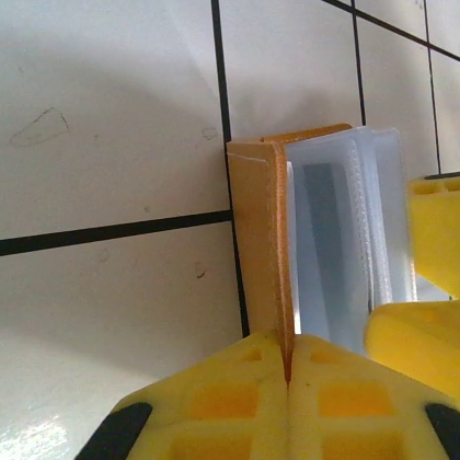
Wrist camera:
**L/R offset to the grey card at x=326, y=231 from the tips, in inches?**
right: 0.5 in

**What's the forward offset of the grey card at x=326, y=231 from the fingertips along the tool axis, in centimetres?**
roughly 3.2 cm

